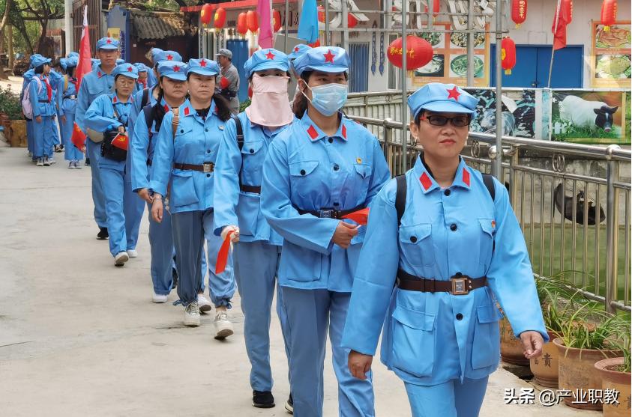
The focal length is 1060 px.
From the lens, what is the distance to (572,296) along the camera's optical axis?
6875mm

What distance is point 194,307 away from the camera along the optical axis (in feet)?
26.0

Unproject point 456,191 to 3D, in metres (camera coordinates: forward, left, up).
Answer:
(3.90, -0.52, 0.06)

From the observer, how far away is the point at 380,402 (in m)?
6.10

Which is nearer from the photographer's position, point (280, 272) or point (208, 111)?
point (280, 272)

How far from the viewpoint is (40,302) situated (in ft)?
28.8

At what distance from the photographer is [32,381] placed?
21.4ft

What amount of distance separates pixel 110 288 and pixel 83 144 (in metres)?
2.86

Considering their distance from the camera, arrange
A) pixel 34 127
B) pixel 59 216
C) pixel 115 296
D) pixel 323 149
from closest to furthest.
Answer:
1. pixel 323 149
2. pixel 115 296
3. pixel 59 216
4. pixel 34 127

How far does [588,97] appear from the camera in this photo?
23938mm

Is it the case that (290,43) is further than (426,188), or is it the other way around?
(290,43)

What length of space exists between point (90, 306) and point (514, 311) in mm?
5492

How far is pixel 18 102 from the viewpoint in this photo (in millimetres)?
24234

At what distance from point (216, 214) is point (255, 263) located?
0.39 m

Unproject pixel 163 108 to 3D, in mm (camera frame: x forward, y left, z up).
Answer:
(8180, 1179, 773)

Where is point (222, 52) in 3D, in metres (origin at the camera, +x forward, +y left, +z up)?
(19.88, 1.76, 2.94)

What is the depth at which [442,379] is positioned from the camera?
382cm

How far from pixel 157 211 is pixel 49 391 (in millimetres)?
1589

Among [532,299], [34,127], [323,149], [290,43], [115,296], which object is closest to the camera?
[532,299]

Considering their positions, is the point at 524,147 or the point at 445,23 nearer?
the point at 524,147

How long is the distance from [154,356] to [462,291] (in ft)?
12.1

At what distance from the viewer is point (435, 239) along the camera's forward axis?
380cm

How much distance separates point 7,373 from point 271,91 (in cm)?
251
